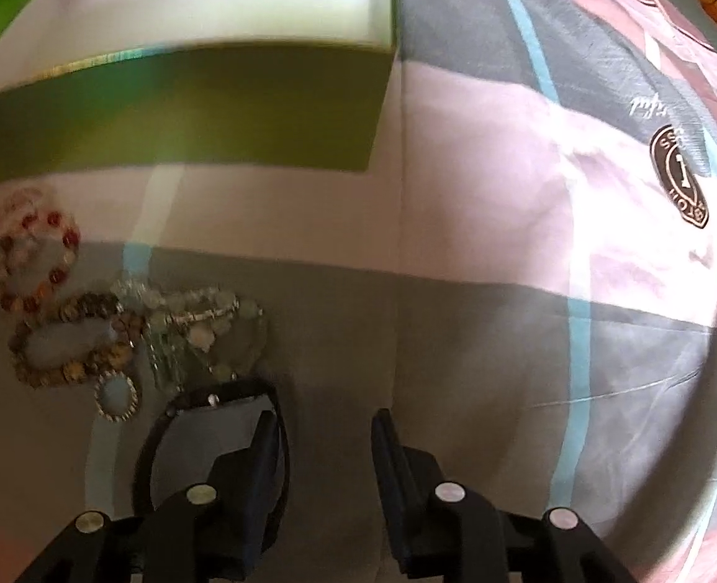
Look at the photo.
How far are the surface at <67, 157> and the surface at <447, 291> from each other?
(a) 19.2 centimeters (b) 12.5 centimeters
(a) 19.2 centimeters

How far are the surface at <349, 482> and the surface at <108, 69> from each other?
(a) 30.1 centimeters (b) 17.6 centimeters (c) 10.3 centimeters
(b) 17.6 centimeters

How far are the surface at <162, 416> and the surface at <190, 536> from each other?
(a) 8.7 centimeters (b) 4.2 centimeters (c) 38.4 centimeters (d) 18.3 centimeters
(a) 8.7 centimeters

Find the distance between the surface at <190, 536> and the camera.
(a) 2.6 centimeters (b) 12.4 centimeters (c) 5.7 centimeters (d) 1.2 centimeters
(c) 5.7 centimeters

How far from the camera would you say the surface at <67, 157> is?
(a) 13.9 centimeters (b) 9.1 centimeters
(a) 13.9 centimeters

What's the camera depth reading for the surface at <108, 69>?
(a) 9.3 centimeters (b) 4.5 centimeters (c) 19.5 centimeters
(a) 9.3 centimeters

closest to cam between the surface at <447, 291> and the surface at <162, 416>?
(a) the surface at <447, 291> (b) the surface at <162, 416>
(b) the surface at <162, 416>

